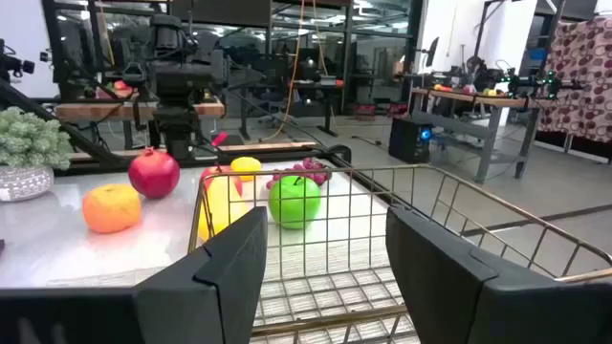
Prompt: Please compare the spot at (106, 253) and the spot at (229, 84) and say which is nearer to the camera.
Response: spot at (106, 253)

Prompt: Please compare the spot at (457, 31) and the spot at (592, 231) and say which is nearer to the camera.
Response: spot at (592, 231)

Prompt: Please compare the spot at (546, 211) and the spot at (441, 296) and say which is nearer to the camera.
Response: spot at (441, 296)

Prompt: Depth to the spot at (250, 262), please. Use cm.
Response: 8.0

Prompt: how far is it the spot at (546, 211) to the spot at (229, 84)
Use cm.
Response: 280.8

Prompt: Please compute the straight-line distance between the spot at (592, 231) and the spot at (250, 262). Use cm.
Response: 295.1

